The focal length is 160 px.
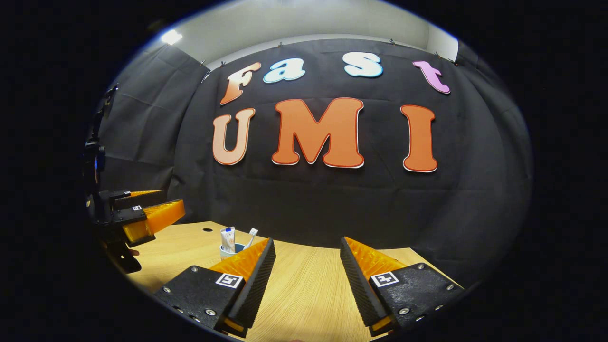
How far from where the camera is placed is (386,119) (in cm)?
48.1

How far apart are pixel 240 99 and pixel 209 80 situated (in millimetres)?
535

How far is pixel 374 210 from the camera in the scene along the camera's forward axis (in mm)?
515

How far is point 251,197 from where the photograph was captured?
66.6 centimetres

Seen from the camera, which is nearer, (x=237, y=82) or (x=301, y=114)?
(x=301, y=114)

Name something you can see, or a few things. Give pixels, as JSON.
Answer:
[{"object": "toothpaste", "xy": [228, 239]}]

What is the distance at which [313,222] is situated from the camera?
1.930 ft

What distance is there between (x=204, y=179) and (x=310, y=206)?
647 mm

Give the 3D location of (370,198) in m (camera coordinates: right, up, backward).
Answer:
(0.238, -0.096, -0.517)

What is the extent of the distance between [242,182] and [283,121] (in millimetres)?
367

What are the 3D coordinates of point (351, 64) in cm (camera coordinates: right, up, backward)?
(21.6, 57.8, -50.4)

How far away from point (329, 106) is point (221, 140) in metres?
0.586

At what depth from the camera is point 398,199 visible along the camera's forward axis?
1.584 ft

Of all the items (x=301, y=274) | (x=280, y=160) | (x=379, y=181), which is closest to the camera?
(x=301, y=274)

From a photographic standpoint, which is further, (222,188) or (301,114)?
(222,188)

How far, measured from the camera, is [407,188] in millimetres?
469

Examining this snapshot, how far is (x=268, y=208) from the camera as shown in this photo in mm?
644

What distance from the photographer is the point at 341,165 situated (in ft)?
1.779
